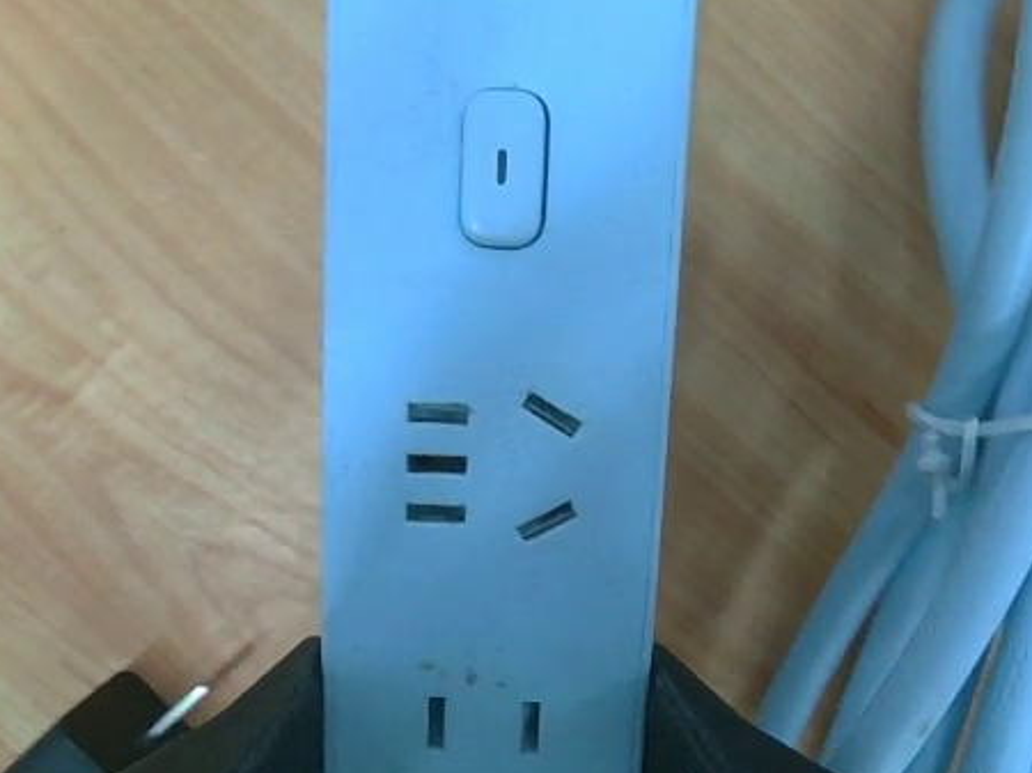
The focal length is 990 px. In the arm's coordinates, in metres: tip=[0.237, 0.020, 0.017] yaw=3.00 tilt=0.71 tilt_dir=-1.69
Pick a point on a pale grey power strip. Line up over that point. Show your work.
Pale grey power strip: pixel (507, 79)
Where the gripper would land: (490, 661)
Error right in the picture ~ 0.001 m
Error up in the picture ~ 0.077 m
Picture right, in the arm's axes = (cos(yaw), sin(yaw)) = (cos(3.00), sin(3.00)) = (-0.990, 0.141)
Picture up, in the arm's axes = (-sin(yaw), cos(yaw)) = (-0.141, -0.990)
Move = error right * picture right + error up * picture up = 0.001 * (-0.990, 0.141) + 0.077 * (-0.141, -0.990) = (-0.012, -0.076) m
New position = tip + move = (0.237, 0.020) + (-0.012, -0.076) = (0.225, -0.056) m
Length of the move = sqrt((-0.012)**2 + (-0.076)**2) = 0.077 m
Lined up to begin with (within 0.02 m)? 0.077 >= 0.02, so no
